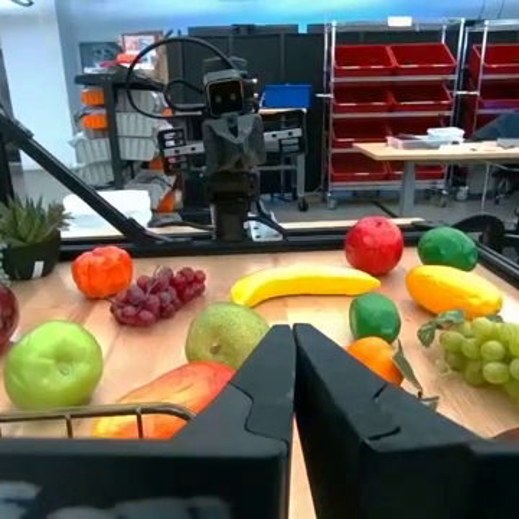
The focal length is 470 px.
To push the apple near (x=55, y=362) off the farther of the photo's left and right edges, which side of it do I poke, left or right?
left

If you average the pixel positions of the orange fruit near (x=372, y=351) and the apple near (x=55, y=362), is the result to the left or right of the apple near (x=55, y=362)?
right

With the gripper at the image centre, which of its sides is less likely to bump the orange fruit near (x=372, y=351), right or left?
left

